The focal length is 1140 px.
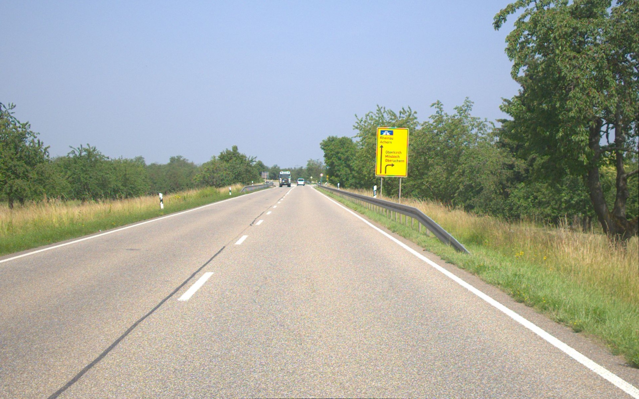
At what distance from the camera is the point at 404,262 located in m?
20.8

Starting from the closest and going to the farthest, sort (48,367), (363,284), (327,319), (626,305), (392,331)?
(48,367) → (392,331) → (327,319) → (626,305) → (363,284)

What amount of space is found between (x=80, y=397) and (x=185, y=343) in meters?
2.59

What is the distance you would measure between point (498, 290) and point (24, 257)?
938 centimetres

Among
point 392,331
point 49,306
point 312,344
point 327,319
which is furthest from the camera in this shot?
point 49,306

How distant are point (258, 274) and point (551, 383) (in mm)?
9738

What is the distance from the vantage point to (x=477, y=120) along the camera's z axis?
203 ft

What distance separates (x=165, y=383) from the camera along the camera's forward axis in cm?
840

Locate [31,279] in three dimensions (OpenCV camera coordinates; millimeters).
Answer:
(-4133, 1211, 16492)

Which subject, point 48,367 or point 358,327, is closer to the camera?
point 48,367

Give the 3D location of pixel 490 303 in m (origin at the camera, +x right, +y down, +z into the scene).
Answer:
(2.14, 1.33, 14.12)

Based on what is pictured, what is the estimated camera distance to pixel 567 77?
84.1 feet

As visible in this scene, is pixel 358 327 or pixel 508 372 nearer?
pixel 508 372

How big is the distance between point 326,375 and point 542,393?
5.42 feet

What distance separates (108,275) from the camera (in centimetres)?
1745

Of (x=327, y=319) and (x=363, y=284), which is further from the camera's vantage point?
(x=363, y=284)

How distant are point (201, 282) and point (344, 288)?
2.10m

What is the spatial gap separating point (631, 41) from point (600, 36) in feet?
9.41

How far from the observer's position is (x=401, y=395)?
8061 millimetres

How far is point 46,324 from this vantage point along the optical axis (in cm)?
1163

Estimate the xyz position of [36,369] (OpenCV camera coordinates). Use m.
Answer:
(-2.19, 1.35, 8.90)

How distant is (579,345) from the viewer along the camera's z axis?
1056 cm

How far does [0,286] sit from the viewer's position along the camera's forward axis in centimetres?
1547
